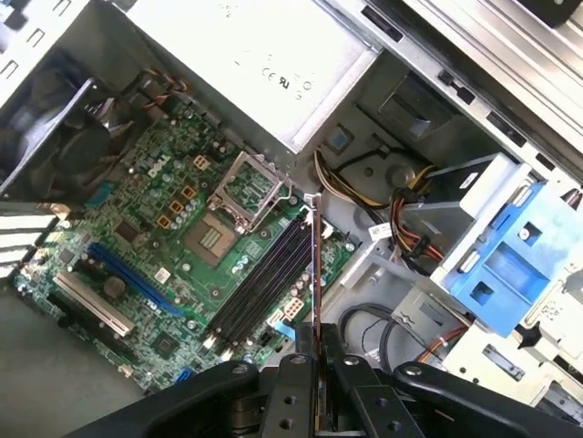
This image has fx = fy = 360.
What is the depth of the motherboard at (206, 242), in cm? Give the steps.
True span ≈ 24.8 cm
Opposite edges: (109, 360), (271, 165)
Span in the image = √((271 - 109)² + (360 - 165)²) = 254 px
Depth = focal length × true span / span in the image = 360 × 24.8 / 254 = 35.1 cm
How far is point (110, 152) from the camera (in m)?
0.282
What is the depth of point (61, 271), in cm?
34.0
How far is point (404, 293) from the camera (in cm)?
36.7
